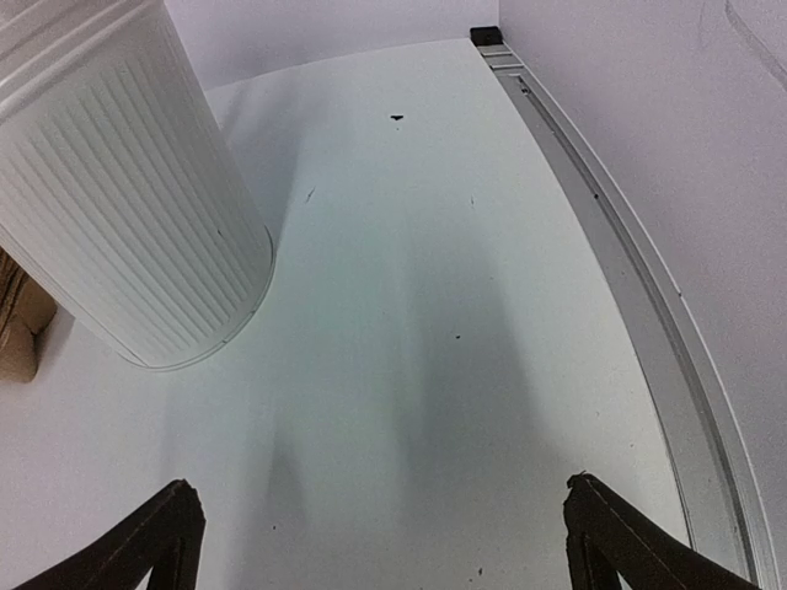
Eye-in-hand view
Which is the farther of the white ribbed cylindrical container @ [123, 184] and the small black block @ [486, 36] from the gripper's fingertips?
small black block
Tell me: left or right, which way does the silver metal rail @ [628, 283] have to move in this photo to be in line with the gripper?
left
Judging by depth from the camera, is the small black block @ [486, 36] closer or farther than the silver metal rail @ [628, 283]?
farther
Regarding the picture, is the small black block @ [486, 36] down or up from the silver metal rail @ [628, 283]?
up
